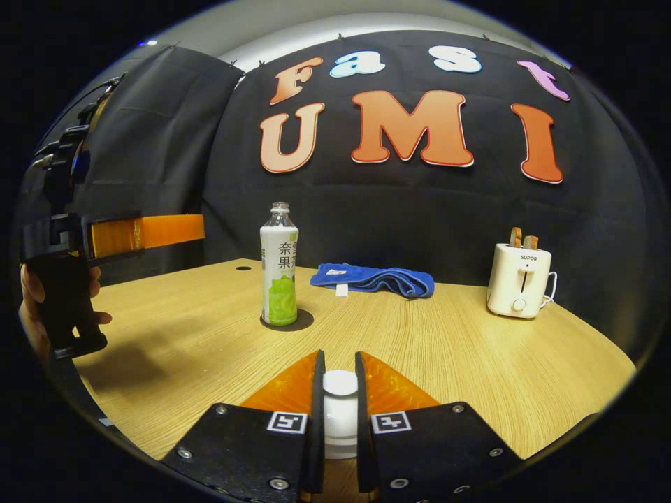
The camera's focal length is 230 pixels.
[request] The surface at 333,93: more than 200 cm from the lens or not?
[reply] No.
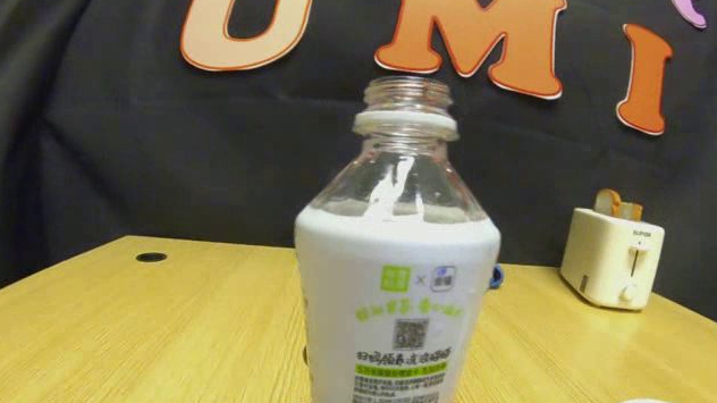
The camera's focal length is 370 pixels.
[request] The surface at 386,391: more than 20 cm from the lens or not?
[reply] No.
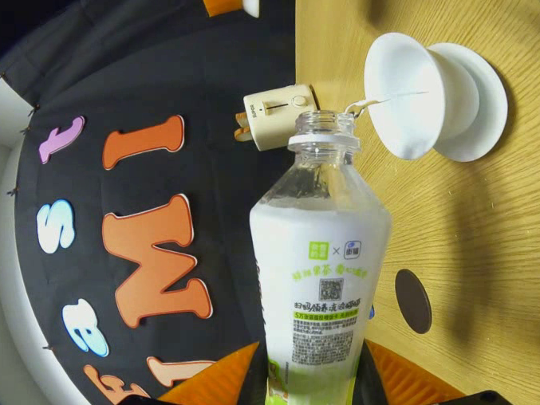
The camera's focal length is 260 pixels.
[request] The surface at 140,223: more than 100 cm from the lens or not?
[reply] No.
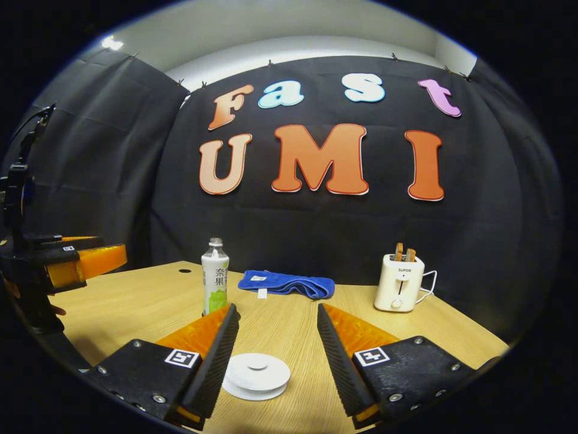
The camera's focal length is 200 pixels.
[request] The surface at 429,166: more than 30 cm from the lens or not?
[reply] Yes.
